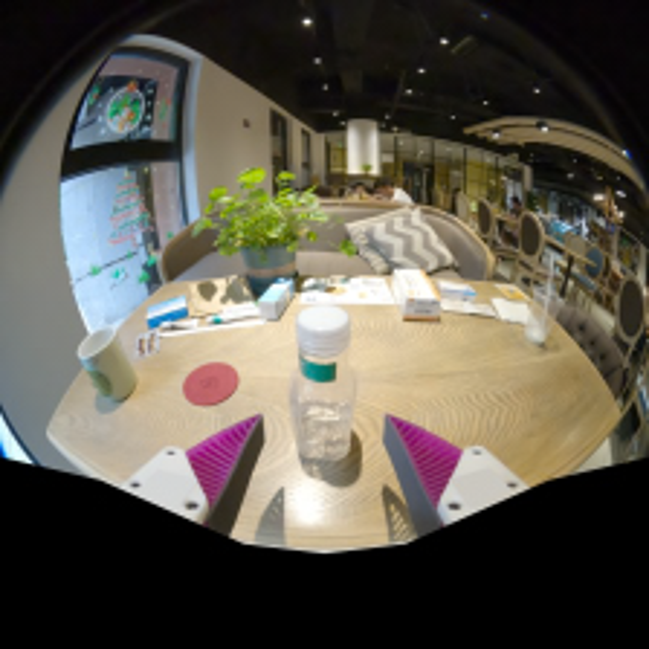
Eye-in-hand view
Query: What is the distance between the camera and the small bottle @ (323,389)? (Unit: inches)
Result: Roughly 7.8 inches.
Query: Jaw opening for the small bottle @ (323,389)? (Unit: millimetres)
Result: My estimate is 51 millimetres.
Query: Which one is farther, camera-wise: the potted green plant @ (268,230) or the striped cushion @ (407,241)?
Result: The striped cushion is the more distant one.
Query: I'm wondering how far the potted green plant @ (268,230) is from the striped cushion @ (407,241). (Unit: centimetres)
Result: approx 95.1 centimetres
